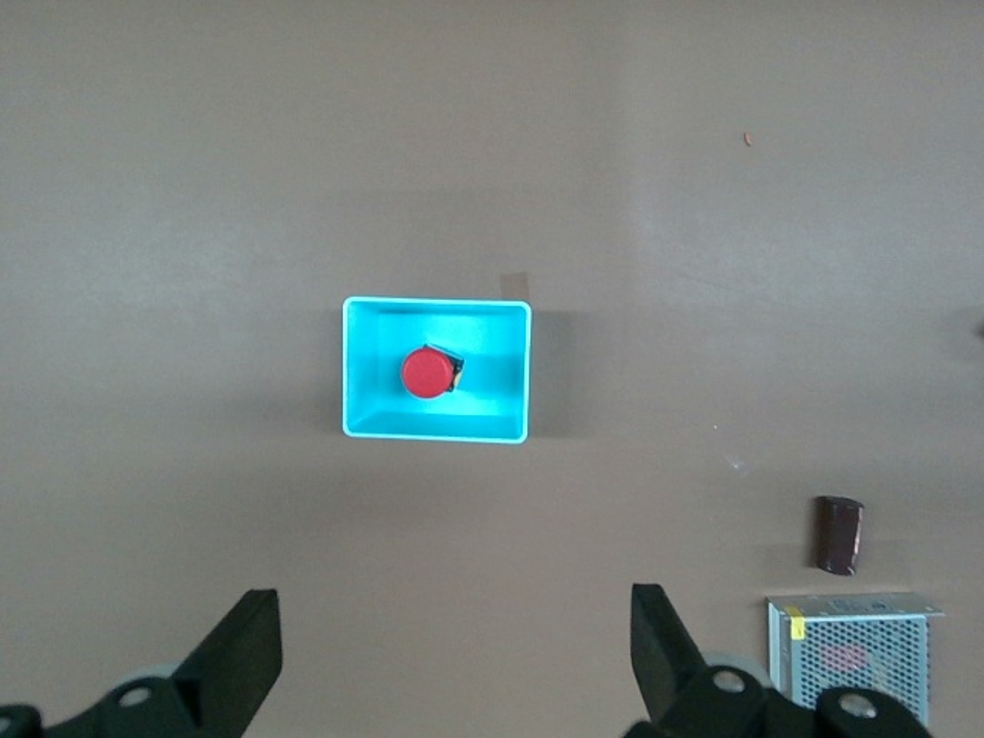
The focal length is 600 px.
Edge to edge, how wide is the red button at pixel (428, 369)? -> About 39 mm across.
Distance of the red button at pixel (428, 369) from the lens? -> 453 mm, roughly.
